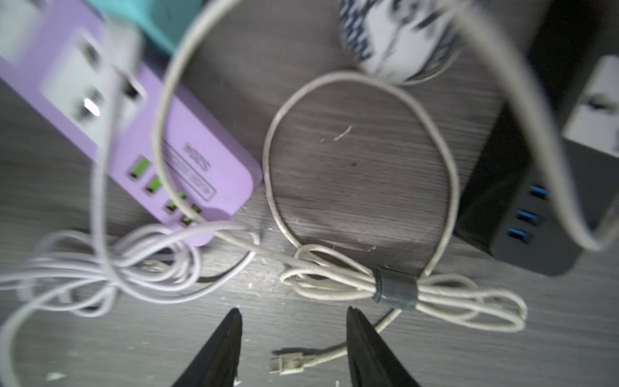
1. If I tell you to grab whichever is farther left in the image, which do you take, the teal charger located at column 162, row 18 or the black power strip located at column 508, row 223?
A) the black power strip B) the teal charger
B
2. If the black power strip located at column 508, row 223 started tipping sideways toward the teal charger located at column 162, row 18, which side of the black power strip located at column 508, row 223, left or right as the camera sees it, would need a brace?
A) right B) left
B
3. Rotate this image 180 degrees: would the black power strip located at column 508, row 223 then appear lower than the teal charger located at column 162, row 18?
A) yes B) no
B
